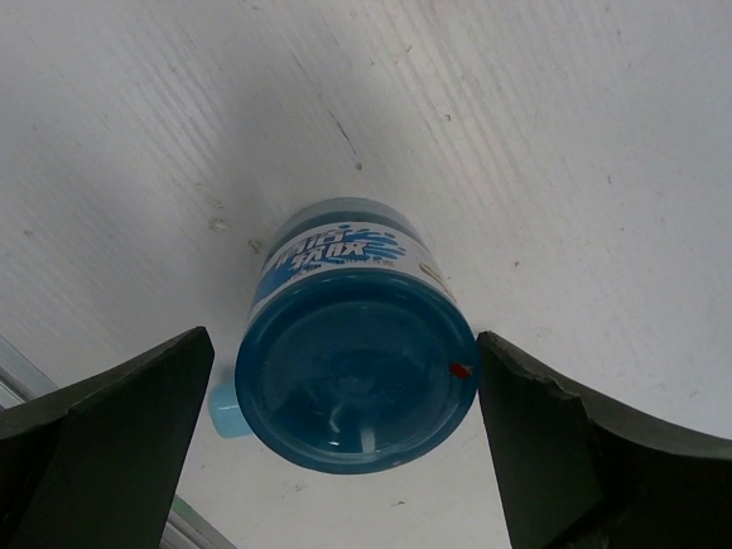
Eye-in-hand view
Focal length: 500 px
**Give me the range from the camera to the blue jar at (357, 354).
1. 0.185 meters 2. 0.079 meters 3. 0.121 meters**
3. 0.121 meters

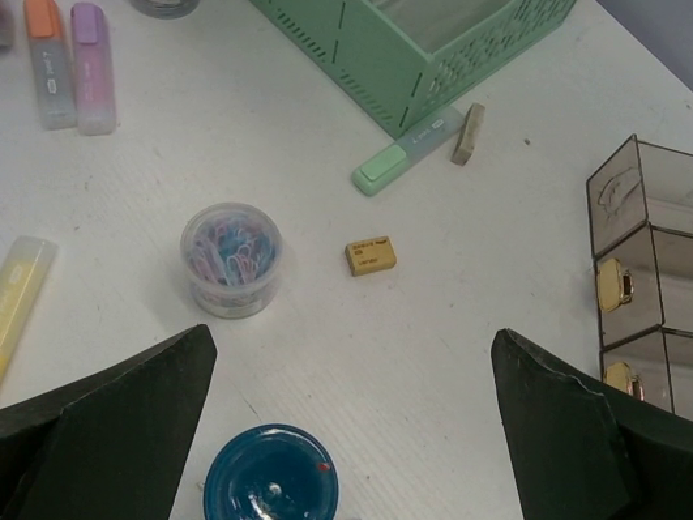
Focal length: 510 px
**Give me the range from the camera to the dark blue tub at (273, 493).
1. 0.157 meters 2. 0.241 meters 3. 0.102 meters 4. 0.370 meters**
2. 0.241 meters

